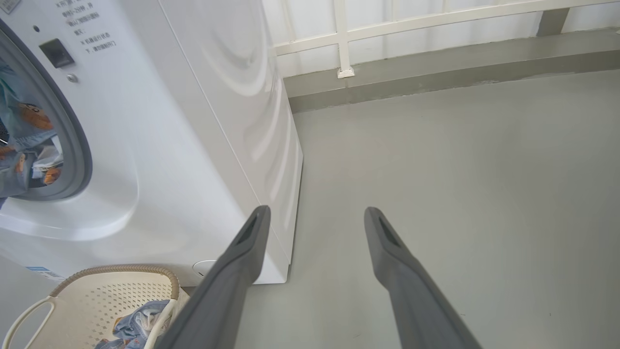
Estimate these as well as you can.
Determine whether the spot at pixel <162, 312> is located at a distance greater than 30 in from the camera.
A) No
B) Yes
A)
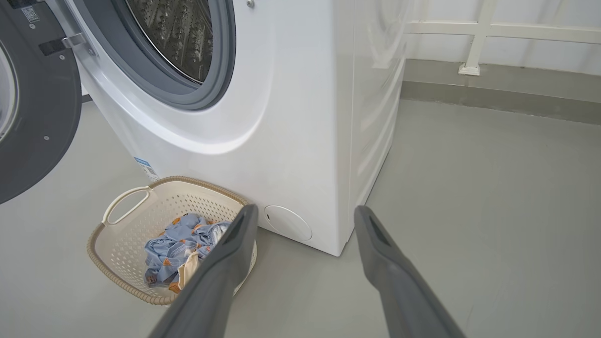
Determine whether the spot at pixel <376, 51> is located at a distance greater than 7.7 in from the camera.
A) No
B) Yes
B)
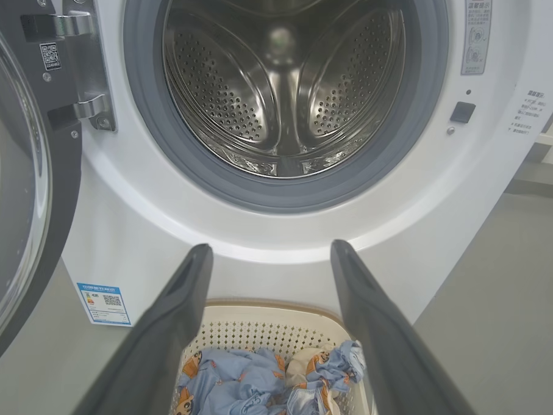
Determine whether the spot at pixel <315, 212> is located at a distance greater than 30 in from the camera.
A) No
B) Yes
A)
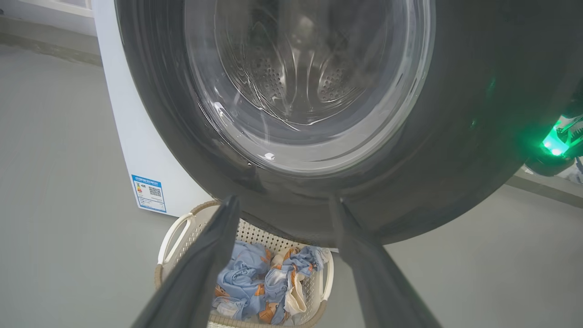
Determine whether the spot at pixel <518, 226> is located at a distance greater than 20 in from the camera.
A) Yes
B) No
A)
